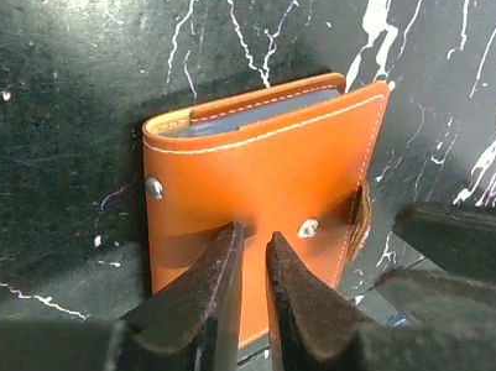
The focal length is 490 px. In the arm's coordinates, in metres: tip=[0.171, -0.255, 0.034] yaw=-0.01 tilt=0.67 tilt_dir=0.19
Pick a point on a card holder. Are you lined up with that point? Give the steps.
Card holder: at (267, 184)
Where the gripper would land if it went straight down: (248, 232)
Gap right in the image ~ 0.007 m
Gap up in the image ~ 0.017 m
Image right, in the arm's axes = (cos(yaw), sin(yaw)) = (cos(-0.01), sin(-0.01)) = (1.000, -0.010)
Image up, in the arm's axes = (-sin(yaw), cos(yaw)) = (0.010, 1.000)
Move = gap right * image right + gap up * image up = 0.007 * (1.000, -0.010) + 0.017 * (0.010, 1.000) = (0.007, 0.017) m
Goal = tip + move = (0.171, -0.255) + (0.007, 0.017) = (0.178, -0.238) m
Distance to move = sqrt(0.007**2 + 0.017**2) = 0.018 m
Lined up (within 0.02 m)? 0.018 < 0.02, so yes
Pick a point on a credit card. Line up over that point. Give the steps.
Credit card: at (265, 113)
Where the gripper would land if it went straight down: (248, 232)
Gap right in the image ~ 0.014 m
Gap up in the image ~ 0.034 m
Image right, in the arm's axes = (cos(yaw), sin(yaw)) = (cos(-0.01), sin(-0.01)) = (1.000, -0.010)
Image up, in the arm's axes = (-sin(yaw), cos(yaw)) = (0.010, 1.000)
Move = gap right * image right + gap up * image up = 0.014 * (1.000, -0.010) + 0.034 * (0.010, 1.000) = (0.014, 0.034) m
Goal = tip + move = (0.171, -0.255) + (0.014, 0.034) = (0.185, -0.221) m
Distance to move = sqrt(0.014**2 + 0.034**2) = 0.037 m
Lined up already (within 0.02 m)? 0.037 >= 0.02, so no
